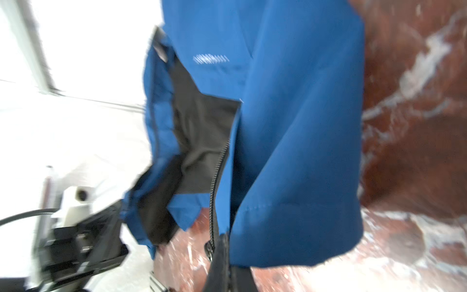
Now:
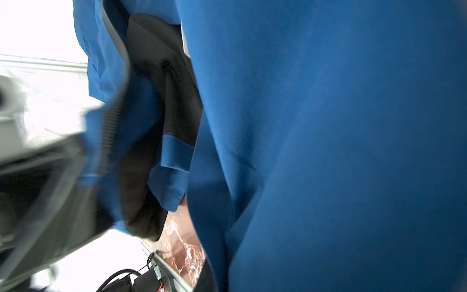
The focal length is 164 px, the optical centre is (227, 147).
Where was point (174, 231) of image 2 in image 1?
[202, 266]
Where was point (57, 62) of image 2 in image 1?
[117, 101]
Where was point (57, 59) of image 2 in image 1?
[118, 99]
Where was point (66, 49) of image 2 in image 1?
[128, 93]
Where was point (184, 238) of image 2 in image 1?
hidden
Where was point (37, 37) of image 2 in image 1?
[111, 83]
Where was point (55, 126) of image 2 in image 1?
[102, 151]
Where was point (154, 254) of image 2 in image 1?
[167, 291]
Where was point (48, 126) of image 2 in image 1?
[98, 150]
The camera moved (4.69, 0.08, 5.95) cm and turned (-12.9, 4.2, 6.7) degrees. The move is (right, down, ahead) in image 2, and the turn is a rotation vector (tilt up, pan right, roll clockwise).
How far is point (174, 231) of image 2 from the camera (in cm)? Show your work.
Same point in image 1: (202, 266)
Lens distortion: small, but non-square pixels can throw off triangulation
Depth by eye ≈ 32.3 cm
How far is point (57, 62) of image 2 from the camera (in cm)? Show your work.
Same point in image 1: (117, 101)
Lens distortion: small, but non-square pixels can throw off triangulation
Depth by eye ≈ 65.3 cm
